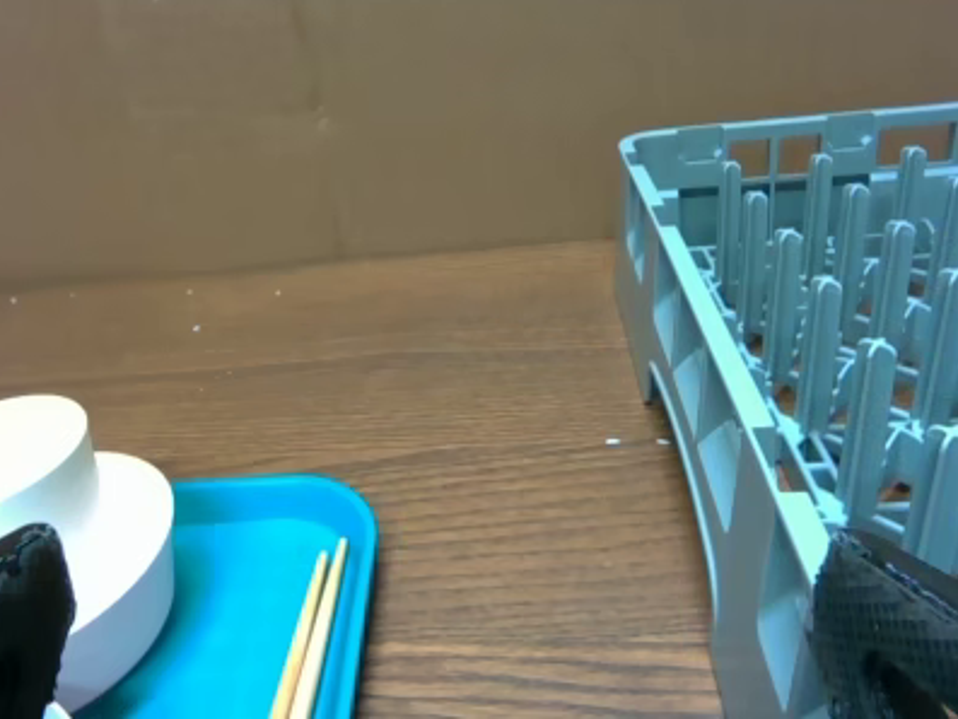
To center the chopsticks seen at (317, 635) on the gripper's axis, what sideways and vertical motion is required?
left 0.049 metres, then down 0.185 metres
Need to know: does aligning with the bowl seen at (13, 490) require a leftward move of the jaws? (Y/N)
Y
Forward gap along the approach axis between gripper tips and the bowl seen at (13, 490)?
0.146 metres
The chopsticks seen at (317, 635): still ahead of the fingertips after they advance 0.3 metres in the direction they face? (Y/N)
N
